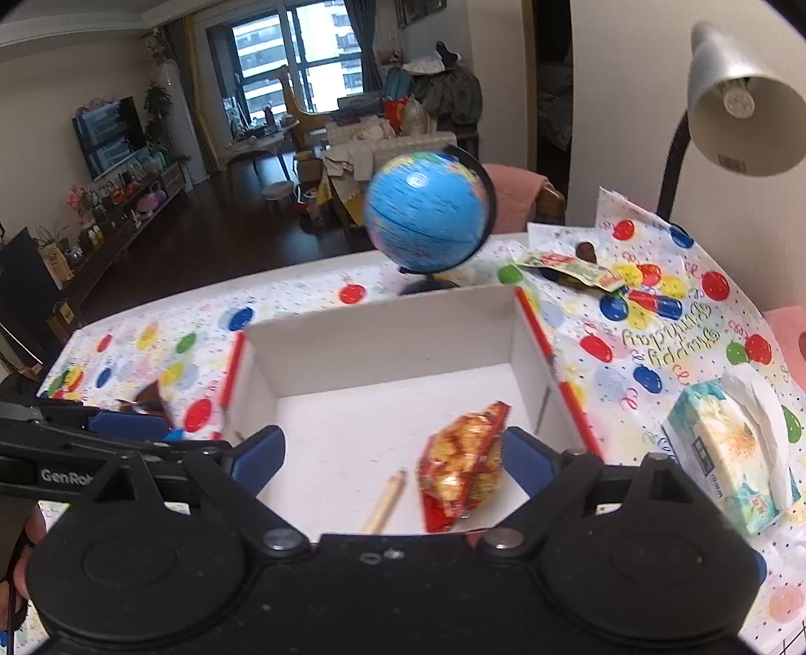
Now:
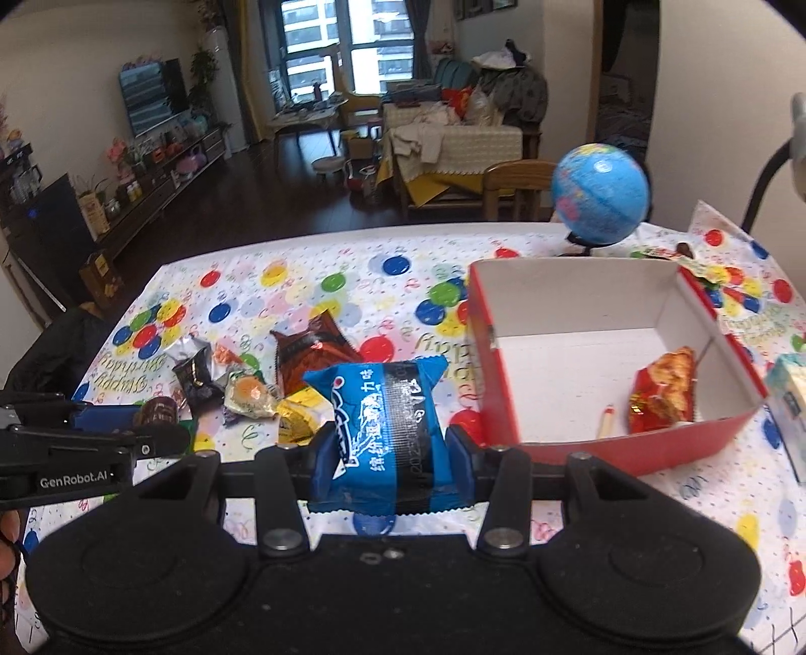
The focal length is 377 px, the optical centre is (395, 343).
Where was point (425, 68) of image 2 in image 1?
[375, 80]
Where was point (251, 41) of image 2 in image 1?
[202, 71]
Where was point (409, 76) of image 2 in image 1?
[361, 90]
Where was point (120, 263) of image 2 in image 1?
[85, 309]
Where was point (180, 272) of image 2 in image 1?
[87, 337]
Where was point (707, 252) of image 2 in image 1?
[616, 249]
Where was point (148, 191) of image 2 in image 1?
[109, 233]
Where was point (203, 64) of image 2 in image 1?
[156, 100]
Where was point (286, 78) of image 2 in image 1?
[244, 104]
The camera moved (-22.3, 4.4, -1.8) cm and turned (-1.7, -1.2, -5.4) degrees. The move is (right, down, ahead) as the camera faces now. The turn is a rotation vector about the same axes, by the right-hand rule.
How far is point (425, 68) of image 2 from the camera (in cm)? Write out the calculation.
Match in image 1: (375, 80)
Lens distortion: too large to triangulate
Estimated depth ≈ 372.7 cm
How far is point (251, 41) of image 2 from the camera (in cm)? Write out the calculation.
Match in image 1: (202, 71)
Lens distortion: too large to triangulate
Estimated depth ≈ 326.4 cm
